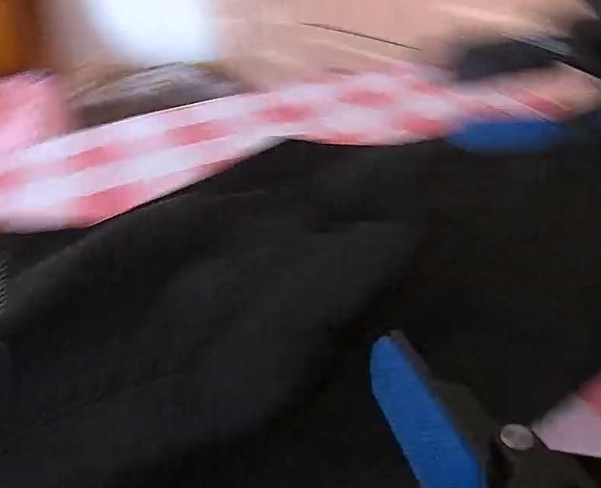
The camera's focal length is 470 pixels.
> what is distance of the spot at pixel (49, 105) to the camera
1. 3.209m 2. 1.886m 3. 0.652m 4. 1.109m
4.
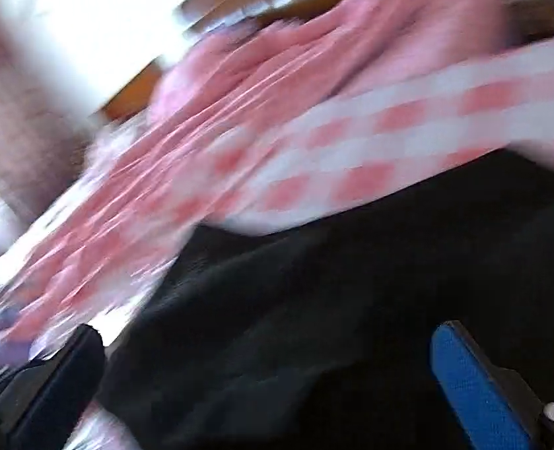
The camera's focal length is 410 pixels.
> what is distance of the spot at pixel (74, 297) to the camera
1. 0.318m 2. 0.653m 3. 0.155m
2.
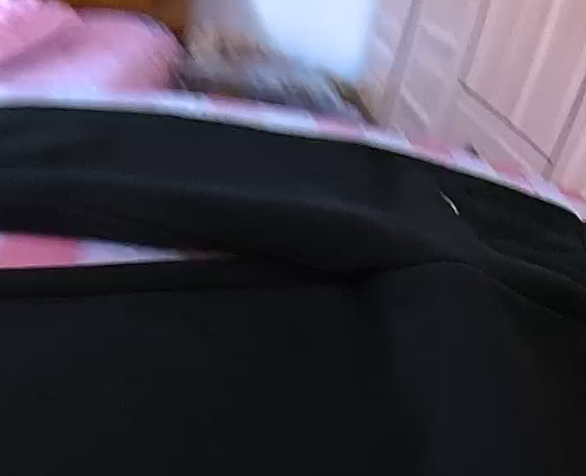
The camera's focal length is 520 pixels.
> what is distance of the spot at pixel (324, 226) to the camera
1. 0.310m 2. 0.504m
1.
